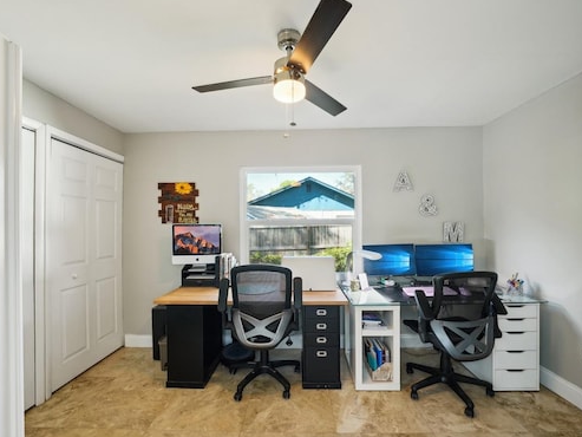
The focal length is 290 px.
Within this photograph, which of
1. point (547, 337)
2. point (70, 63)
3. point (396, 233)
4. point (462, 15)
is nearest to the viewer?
point (462, 15)

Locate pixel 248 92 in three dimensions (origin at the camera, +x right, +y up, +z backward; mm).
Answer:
(-333, 993, -2372)

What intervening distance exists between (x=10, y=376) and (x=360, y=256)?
8.90 ft

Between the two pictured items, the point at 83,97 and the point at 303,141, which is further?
the point at 303,141

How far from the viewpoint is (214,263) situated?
120 inches

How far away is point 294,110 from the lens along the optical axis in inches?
107

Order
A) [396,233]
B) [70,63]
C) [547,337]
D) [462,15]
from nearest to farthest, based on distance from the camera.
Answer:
1. [462,15]
2. [70,63]
3. [547,337]
4. [396,233]

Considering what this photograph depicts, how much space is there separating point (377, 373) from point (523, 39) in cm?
248

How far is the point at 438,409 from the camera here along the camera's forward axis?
6.85 feet

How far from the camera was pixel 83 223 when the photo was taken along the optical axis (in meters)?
2.72

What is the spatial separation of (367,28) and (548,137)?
6.07ft

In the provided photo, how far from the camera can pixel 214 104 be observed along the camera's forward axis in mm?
2599

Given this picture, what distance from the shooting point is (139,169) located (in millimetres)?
3303

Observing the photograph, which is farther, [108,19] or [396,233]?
[396,233]

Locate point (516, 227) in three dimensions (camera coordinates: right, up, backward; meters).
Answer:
(2.10, -0.09, -2.71)

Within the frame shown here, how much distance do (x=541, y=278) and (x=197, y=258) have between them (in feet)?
10.2

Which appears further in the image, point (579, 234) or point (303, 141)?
point (303, 141)

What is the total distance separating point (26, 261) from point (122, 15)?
1866mm

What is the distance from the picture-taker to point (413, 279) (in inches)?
121

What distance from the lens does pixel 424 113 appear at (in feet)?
9.36

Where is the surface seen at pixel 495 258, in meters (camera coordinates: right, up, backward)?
(2.11, -0.41, -3.00)

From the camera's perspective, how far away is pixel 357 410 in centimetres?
208

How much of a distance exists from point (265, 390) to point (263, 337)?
1.64 feet
